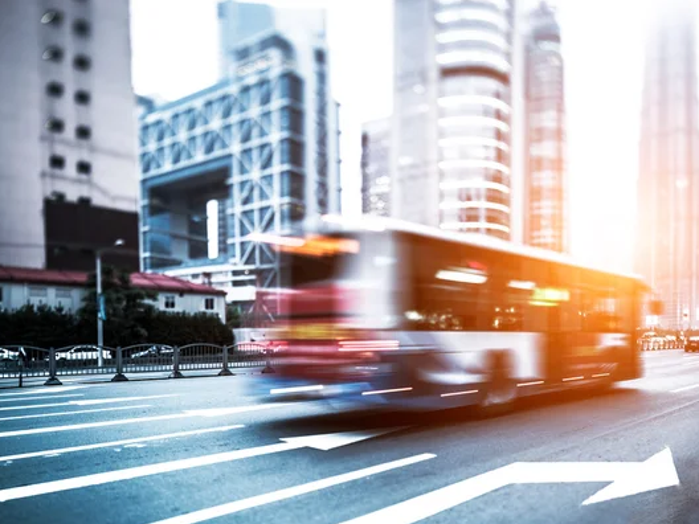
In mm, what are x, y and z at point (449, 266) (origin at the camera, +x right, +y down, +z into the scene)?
(1593, 74, 9132)

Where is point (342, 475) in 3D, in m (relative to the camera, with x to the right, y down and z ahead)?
(-0.08, 2.26, 6.05)

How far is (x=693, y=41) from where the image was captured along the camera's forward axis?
176 inches

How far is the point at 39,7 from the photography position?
172 ft

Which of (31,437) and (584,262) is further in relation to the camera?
(584,262)

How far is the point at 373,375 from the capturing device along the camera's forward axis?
8144mm

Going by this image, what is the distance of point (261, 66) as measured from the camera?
3.94m

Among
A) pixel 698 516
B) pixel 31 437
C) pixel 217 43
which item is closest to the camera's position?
pixel 217 43

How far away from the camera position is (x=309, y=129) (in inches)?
178

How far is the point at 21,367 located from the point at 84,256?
3644 cm

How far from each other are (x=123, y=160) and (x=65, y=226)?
32.4 feet

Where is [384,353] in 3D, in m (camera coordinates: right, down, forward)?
(0.50, 1.30, 8.11)

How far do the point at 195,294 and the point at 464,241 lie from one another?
42132 millimetres

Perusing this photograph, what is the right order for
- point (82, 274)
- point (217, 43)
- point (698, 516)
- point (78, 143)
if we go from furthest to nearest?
point (78, 143), point (82, 274), point (698, 516), point (217, 43)

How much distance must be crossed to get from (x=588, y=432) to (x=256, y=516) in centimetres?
555

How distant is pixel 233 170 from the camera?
597 inches

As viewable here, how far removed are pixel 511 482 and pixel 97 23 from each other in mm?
63008

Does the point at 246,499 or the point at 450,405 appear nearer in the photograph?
the point at 246,499

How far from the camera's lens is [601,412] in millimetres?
10254

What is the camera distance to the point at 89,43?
56.4 metres

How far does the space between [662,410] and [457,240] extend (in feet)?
16.7

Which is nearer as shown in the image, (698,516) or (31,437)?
(698,516)

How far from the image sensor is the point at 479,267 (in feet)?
31.7
